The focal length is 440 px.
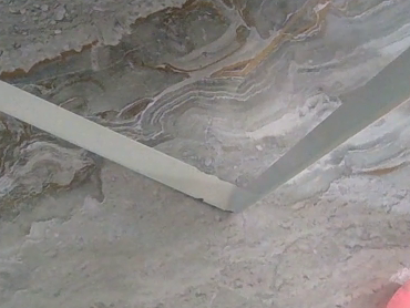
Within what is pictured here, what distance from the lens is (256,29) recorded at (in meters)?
0.216

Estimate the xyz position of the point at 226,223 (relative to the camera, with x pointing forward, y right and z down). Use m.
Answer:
(0.183, 0.009, 0.029)

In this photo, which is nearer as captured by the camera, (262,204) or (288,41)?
(262,204)

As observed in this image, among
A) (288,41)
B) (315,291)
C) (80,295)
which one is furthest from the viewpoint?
(288,41)

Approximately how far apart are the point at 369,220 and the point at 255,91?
7.7 cm

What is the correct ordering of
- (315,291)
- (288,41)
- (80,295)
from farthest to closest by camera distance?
1. (288,41)
2. (315,291)
3. (80,295)

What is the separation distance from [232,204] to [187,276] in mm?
36

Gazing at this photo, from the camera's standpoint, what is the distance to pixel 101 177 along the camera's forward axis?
0.577 ft

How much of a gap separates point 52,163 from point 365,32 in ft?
0.546

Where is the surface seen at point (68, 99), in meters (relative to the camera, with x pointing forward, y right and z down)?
(0.182, -0.058, -0.023)

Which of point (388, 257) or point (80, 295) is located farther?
point (388, 257)

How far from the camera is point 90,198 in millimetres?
172

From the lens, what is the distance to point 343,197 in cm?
20.0

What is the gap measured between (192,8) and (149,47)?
0.031 metres

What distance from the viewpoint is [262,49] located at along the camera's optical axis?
0.700 feet

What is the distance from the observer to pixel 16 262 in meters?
0.158

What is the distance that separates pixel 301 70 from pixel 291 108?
21 mm

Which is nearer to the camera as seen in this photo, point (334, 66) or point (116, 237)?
point (116, 237)

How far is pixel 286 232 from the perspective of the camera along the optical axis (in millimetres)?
188

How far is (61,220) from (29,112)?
48mm

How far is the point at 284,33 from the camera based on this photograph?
219mm

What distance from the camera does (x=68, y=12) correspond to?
195 mm

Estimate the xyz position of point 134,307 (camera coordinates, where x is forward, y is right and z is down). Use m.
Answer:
(0.163, -0.027, 0.059)
